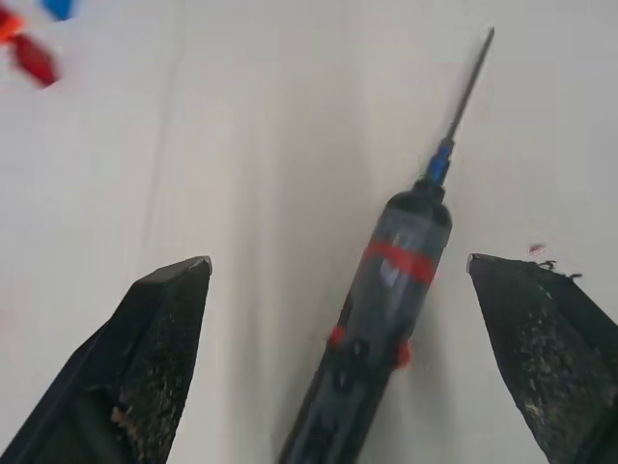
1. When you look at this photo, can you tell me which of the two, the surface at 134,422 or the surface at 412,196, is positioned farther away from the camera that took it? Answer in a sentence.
From the camera's viewpoint, the farther of the surface at 134,422 and the surface at 412,196 is the surface at 412,196.
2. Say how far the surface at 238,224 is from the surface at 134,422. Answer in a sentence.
The real-world distance between the surface at 238,224 and the surface at 134,422 is approximately 18.0 centimeters.
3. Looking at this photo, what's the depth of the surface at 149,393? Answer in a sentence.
The distance from the camera to the surface at 149,393 is 6.4 centimeters.
